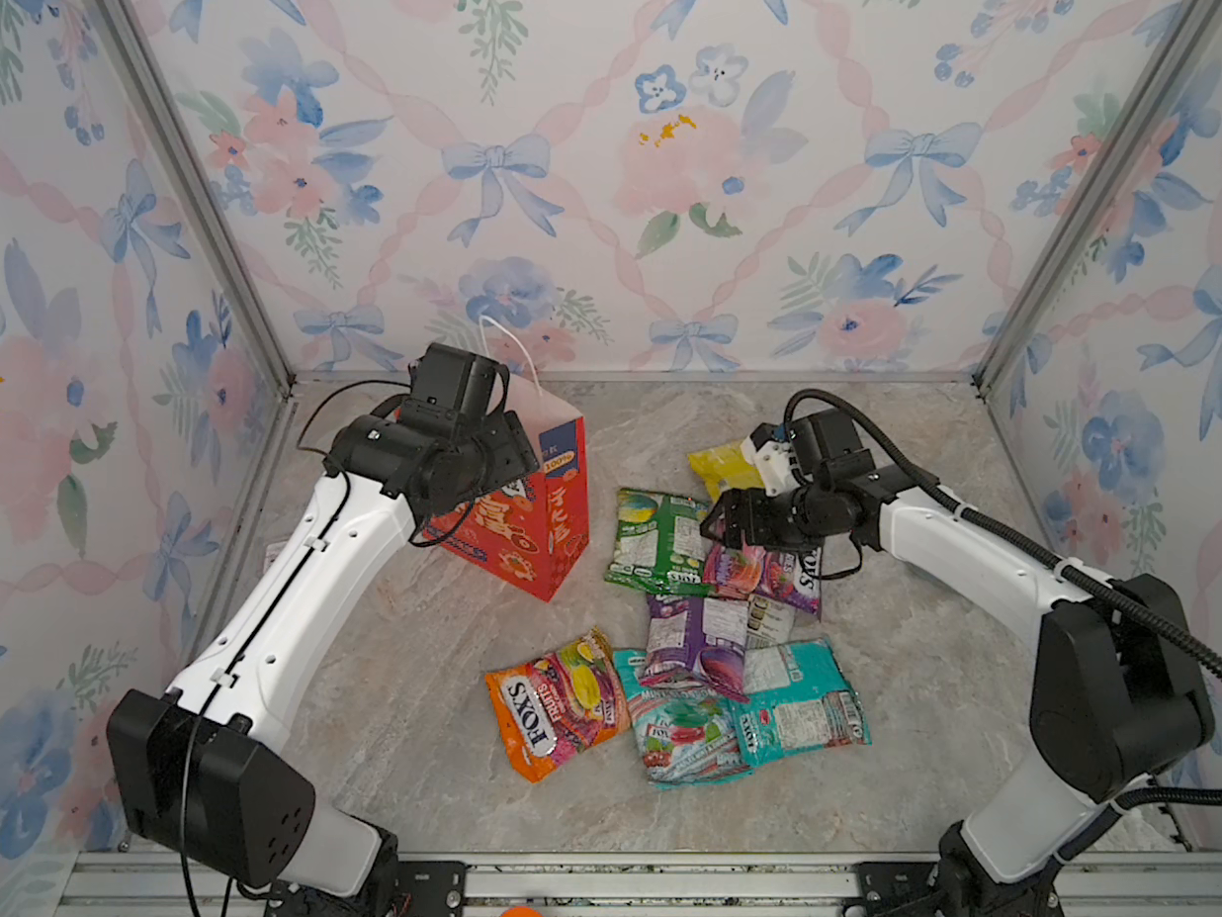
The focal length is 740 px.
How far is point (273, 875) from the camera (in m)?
0.456
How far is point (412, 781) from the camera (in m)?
0.835
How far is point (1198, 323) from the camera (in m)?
0.838
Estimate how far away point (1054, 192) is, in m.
1.011
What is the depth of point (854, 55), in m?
0.885
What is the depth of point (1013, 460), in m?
1.185
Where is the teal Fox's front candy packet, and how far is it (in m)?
(684, 733), 0.829 m
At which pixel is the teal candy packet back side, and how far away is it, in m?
(801, 696), 0.864 m
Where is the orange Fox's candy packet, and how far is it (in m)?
(548, 709), 0.852 m
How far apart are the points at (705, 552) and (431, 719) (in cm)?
40.7
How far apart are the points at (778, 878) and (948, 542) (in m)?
0.434
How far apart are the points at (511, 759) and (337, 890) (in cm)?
25.4
